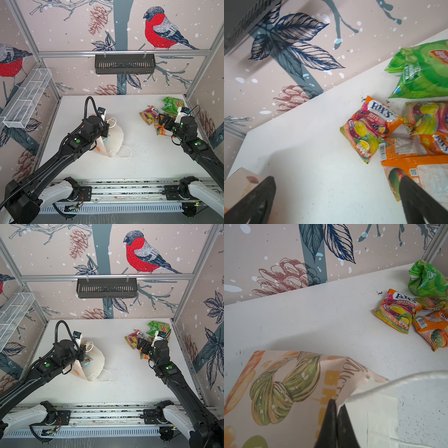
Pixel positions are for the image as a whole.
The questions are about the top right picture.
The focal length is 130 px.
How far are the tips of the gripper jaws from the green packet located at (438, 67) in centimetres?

Roughly 29.9 cm.

